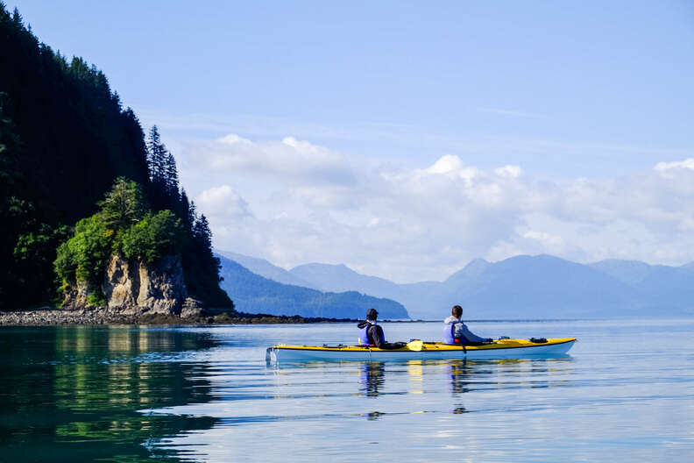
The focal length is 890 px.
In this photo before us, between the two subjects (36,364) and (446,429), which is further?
(36,364)

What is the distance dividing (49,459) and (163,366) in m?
25.0

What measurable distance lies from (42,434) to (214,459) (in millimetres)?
4984

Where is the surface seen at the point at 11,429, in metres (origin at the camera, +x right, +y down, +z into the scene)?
(-7.29, 4.30, 19.36)

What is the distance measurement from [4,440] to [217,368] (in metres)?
21.2

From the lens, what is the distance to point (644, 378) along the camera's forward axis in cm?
3222

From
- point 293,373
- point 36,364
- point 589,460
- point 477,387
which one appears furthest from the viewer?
point 36,364

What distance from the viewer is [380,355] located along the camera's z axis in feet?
128

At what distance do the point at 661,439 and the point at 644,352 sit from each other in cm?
3842

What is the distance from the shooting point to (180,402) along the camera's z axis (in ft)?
80.7

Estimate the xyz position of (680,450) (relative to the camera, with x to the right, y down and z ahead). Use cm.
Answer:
(612, 401, 1633)

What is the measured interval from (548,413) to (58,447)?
11.3 m

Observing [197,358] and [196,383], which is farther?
[197,358]

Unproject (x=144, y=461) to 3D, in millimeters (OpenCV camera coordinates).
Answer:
(-3519, 3991, 15445)

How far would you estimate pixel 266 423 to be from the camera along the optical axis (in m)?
20.0

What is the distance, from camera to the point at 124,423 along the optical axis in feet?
65.9

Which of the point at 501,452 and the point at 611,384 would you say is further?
the point at 611,384

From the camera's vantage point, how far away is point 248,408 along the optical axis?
2295 cm

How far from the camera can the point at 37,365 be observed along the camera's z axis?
40.8 metres

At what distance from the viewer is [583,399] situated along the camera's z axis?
81.1ft

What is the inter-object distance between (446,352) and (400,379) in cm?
837

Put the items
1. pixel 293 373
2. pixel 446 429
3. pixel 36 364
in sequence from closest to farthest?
pixel 446 429 < pixel 293 373 < pixel 36 364

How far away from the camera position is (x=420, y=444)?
17.0 metres
